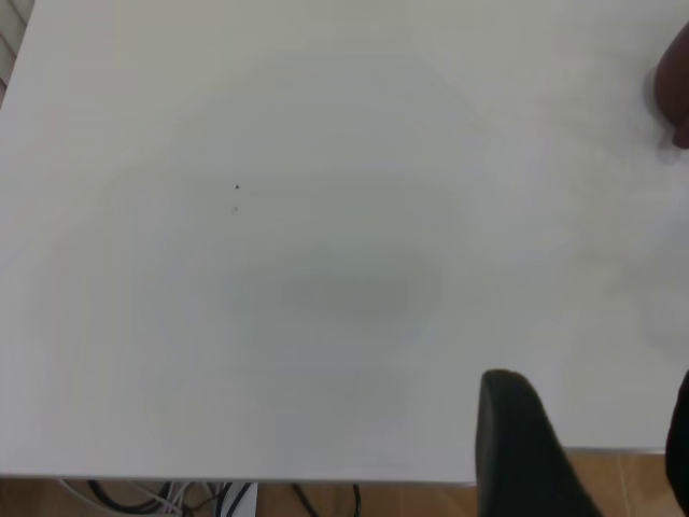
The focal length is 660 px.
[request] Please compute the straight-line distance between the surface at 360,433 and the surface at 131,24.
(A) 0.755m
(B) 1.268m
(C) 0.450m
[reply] C
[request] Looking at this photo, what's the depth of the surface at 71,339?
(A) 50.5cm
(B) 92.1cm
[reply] A
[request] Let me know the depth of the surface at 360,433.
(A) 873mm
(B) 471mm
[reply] B
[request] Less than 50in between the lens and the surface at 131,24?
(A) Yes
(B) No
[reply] A
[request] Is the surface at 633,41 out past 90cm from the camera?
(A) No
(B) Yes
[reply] A
